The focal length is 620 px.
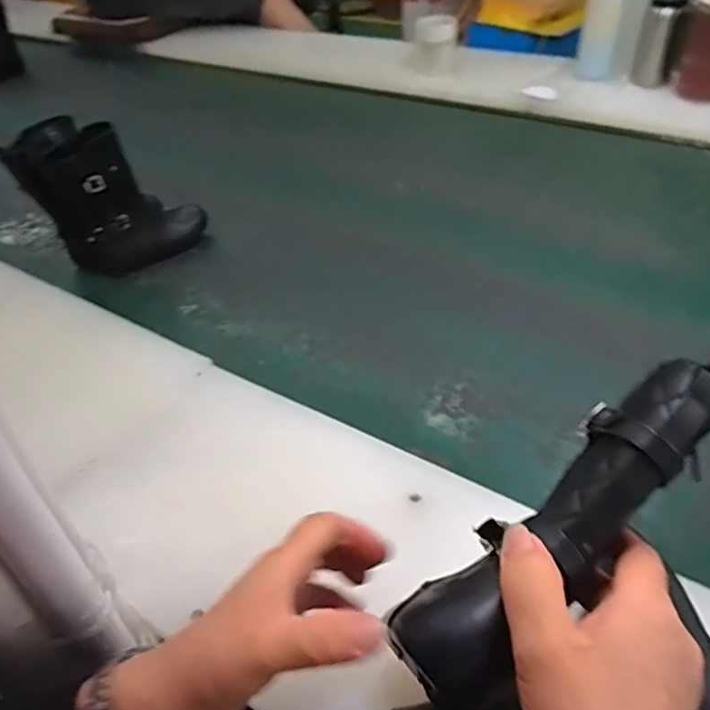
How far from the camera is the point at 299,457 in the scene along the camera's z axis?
0.570 metres

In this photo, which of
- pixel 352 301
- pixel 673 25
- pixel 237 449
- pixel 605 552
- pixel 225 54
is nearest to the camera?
pixel 605 552

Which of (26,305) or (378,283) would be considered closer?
(26,305)

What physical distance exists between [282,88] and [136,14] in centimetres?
63.1

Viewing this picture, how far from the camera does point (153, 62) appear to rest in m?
1.888

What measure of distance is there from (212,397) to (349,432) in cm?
16.2

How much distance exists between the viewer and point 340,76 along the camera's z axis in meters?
1.638

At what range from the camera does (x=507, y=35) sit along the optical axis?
1410 millimetres

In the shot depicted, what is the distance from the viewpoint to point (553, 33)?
1388mm

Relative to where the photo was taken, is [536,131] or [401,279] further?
[536,131]

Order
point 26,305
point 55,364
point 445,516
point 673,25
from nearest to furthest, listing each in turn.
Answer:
point 445,516, point 55,364, point 26,305, point 673,25

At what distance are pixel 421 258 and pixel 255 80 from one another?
36.38 inches

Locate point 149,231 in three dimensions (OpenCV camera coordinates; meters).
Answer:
(-0.314, -0.189, 0.957)

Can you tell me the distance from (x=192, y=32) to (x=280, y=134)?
24.58 inches

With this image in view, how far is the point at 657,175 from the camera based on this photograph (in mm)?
993

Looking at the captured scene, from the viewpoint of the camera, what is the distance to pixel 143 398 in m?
0.648

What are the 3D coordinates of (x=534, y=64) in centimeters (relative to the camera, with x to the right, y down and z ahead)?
(38.6, -62.1, 133.6)

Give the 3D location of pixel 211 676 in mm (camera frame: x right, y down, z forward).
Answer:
(-65, 145, 275)

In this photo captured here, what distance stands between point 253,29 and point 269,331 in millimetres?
1394

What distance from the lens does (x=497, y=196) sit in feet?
3.459

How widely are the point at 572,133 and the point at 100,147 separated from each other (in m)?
0.783

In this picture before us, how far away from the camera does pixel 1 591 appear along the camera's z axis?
35.7cm

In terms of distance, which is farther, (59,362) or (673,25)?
(673,25)
